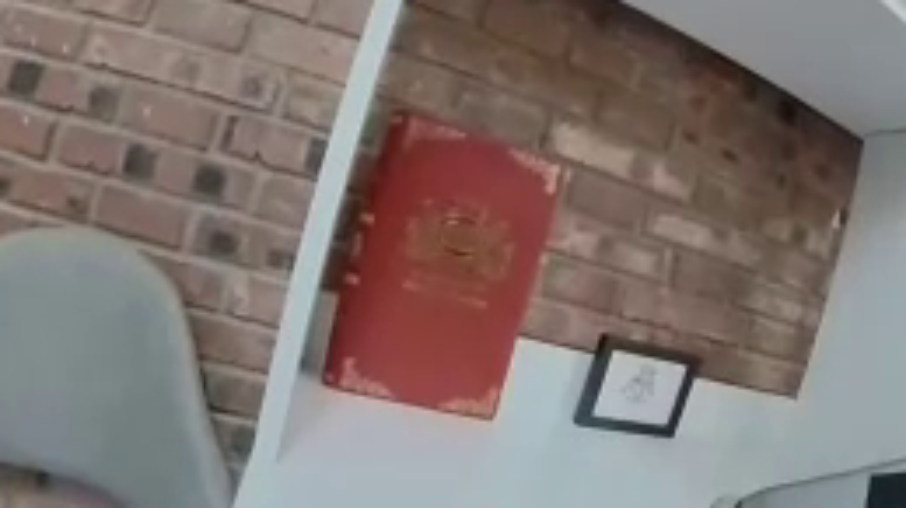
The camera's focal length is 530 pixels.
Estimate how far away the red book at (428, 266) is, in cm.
51.8
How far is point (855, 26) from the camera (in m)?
0.472
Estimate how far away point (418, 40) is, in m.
0.599
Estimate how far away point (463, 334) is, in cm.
51.6
